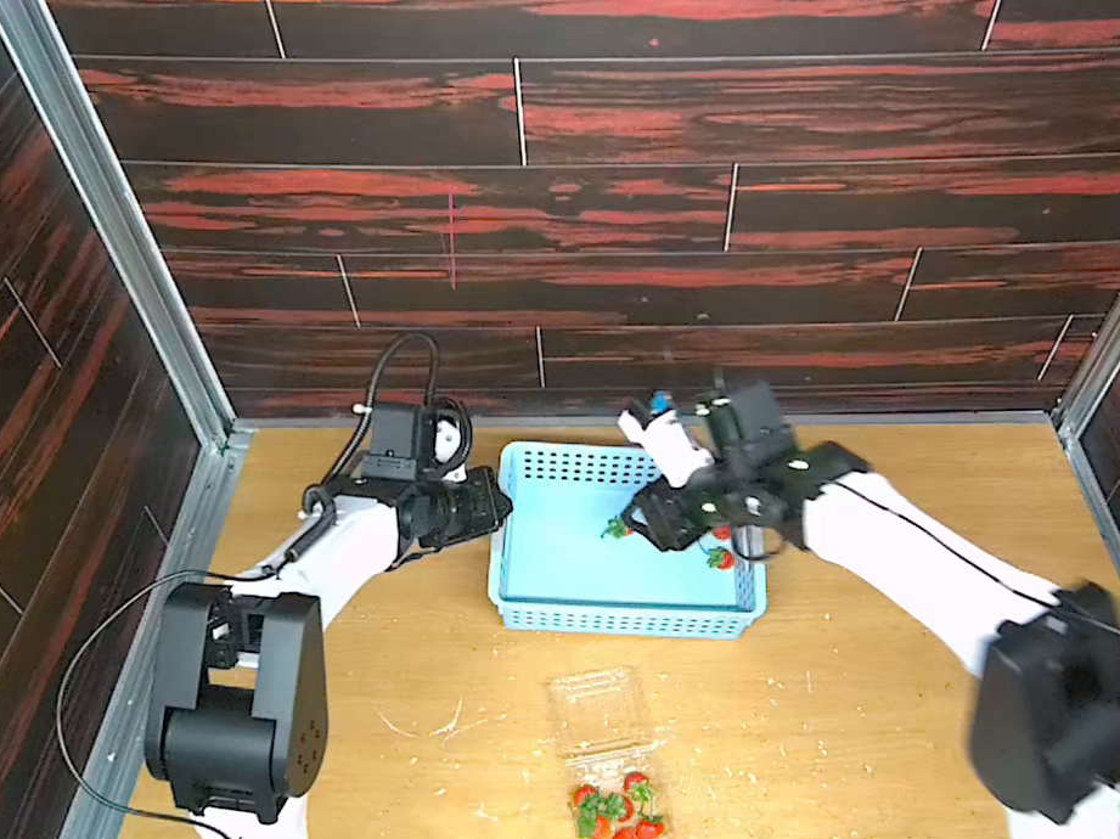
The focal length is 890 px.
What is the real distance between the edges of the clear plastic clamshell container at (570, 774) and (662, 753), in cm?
9.8
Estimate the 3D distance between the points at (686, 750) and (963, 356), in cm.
65.6
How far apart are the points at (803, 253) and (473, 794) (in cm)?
70.1
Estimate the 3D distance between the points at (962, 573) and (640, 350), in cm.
65.9
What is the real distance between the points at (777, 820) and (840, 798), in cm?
7.2
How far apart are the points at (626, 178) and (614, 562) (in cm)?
43.0
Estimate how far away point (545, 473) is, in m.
1.07
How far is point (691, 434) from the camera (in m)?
0.82
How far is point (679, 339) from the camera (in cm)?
114.3
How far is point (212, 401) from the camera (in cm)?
120.5
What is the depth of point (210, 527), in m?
1.15
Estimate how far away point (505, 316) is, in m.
1.11
